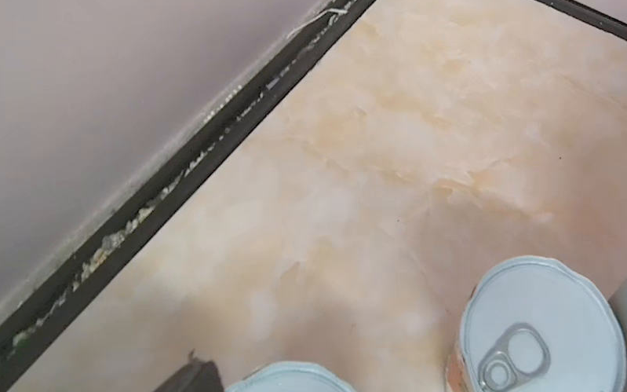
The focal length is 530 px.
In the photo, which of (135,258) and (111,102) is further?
(111,102)

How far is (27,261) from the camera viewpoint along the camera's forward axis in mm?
387

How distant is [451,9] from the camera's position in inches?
16.55

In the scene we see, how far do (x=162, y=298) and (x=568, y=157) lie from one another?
0.854 feet

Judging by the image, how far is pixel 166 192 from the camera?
41.7 cm

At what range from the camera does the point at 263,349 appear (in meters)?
0.306

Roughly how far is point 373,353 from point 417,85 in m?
0.181

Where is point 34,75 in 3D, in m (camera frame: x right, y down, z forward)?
(-0.138, -0.063, 0.320)

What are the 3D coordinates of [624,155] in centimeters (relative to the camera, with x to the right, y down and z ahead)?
(22.1, -2.3, 33.6)

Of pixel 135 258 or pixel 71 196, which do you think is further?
pixel 71 196

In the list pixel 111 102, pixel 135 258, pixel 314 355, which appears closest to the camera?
pixel 314 355

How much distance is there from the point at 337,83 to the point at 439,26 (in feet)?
0.333

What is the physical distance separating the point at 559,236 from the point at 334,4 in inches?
11.76

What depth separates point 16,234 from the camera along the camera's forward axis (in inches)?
14.60

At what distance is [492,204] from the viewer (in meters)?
0.330

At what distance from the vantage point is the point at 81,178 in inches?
15.13

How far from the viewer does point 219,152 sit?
0.379 metres

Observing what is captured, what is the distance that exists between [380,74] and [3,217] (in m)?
0.233

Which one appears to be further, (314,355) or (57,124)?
(57,124)

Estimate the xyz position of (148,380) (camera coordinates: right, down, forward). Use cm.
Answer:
(-7.1, 7.8, 30.7)

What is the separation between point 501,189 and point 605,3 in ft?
0.754

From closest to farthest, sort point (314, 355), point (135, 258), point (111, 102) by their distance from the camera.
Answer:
point (314, 355) → point (135, 258) → point (111, 102)

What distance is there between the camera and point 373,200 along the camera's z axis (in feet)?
1.116
